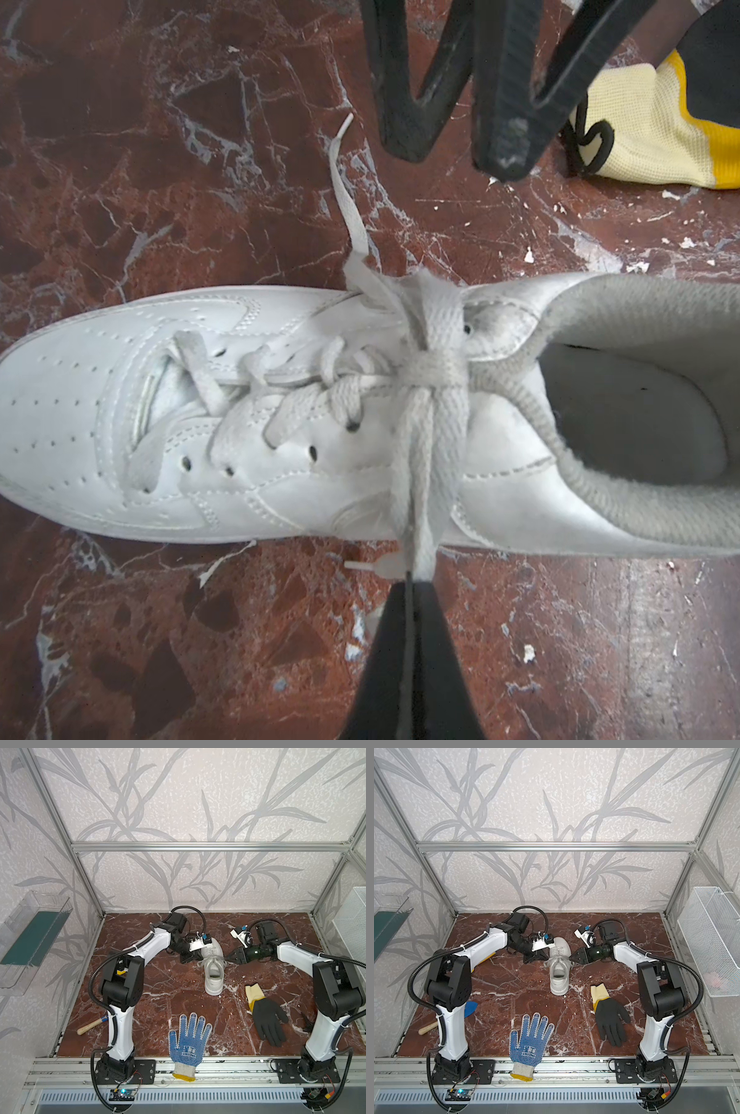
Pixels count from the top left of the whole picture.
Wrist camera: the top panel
In terms of depth, which comes first from the camera: pixel 645,510 or pixel 538,227? Pixel 645,510.
i need the depth for pixel 401,425 Approximately 8.5 cm.
What depth would a depth sensor at the camera report for the tongue at 498,375? Approximately 8.6 cm.
At what distance from the camera does pixel 307,103 appear? Approximately 24.1 cm.
Of pixel 72,463 and pixel 10,183, which one is farther from the camera? Pixel 10,183.
Camera distance of pixel 289,442? Approximately 11.2 cm.
How far off is the tongue at 498,375 from pixel 72,463? Approximately 13.0 cm.
